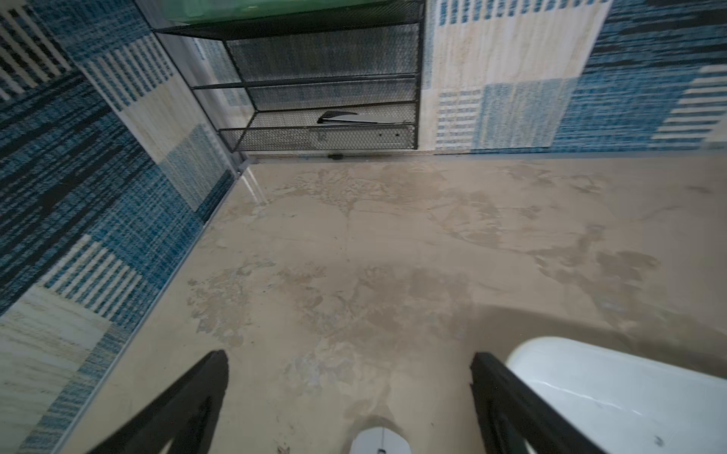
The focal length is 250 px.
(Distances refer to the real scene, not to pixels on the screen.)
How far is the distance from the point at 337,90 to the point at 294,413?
0.436 m

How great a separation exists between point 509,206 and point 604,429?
24.7 centimetres

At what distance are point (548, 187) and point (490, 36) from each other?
22.4cm

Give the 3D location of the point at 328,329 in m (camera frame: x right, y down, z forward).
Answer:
(-0.029, 0.121, 0.302)

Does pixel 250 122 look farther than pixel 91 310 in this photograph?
Yes

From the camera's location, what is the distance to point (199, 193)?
20.07 inches

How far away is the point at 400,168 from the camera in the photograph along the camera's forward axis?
1.546 feet

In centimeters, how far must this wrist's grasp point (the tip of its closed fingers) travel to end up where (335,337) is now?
21.5

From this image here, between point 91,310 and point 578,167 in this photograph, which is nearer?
point 91,310

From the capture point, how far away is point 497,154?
47.2 cm

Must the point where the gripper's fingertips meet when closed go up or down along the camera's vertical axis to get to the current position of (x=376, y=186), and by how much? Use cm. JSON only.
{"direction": "up", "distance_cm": 10.7}

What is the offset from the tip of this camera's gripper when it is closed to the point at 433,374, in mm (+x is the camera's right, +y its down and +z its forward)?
(82, 95, 162)

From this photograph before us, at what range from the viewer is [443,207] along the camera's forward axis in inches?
15.51

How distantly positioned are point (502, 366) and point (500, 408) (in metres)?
0.012

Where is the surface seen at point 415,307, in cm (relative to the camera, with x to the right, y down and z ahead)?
(7.5, 9.7, 30.2)

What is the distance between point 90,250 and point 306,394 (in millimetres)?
348

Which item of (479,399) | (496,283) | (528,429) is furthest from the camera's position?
(496,283)

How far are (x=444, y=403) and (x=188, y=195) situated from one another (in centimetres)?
51.4

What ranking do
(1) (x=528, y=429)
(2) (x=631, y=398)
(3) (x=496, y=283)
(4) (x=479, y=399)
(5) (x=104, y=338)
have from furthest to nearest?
(5) (x=104, y=338) > (3) (x=496, y=283) > (2) (x=631, y=398) > (4) (x=479, y=399) > (1) (x=528, y=429)

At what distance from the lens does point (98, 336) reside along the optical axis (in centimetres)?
35.0

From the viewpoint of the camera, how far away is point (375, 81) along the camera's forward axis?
42.1cm

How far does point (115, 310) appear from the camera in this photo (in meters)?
0.373

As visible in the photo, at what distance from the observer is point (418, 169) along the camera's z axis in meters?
0.461

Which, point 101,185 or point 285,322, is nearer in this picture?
point 285,322

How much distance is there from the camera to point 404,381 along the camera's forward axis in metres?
0.257

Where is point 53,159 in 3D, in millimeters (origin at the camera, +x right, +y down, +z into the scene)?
(-365, -69, 310)

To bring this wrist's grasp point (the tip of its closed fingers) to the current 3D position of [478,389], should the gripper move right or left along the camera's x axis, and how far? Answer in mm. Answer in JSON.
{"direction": "right", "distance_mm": 46}
